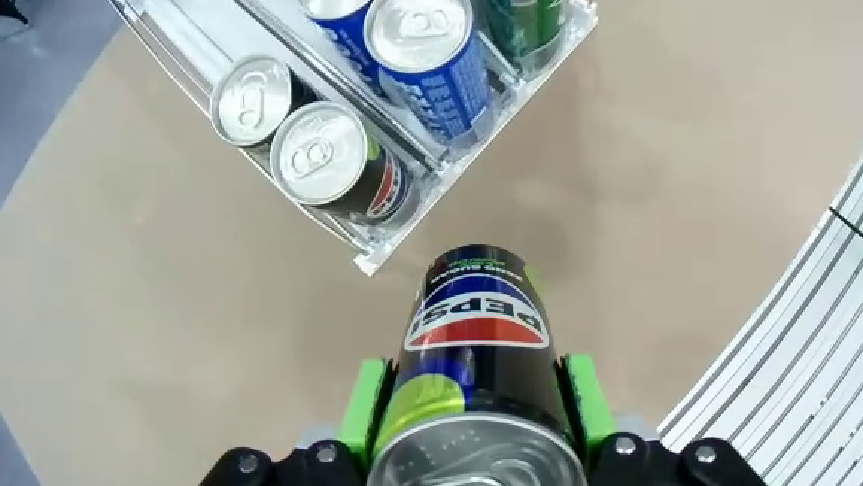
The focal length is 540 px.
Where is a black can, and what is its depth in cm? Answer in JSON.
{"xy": [474, 471], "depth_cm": 10.1}
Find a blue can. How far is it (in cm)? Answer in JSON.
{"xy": [422, 40], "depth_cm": 24.0}
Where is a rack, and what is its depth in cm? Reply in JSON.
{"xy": [216, 6], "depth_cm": 41.6}
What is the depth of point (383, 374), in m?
0.13
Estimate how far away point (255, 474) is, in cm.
9.1
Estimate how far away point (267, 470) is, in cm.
9.3
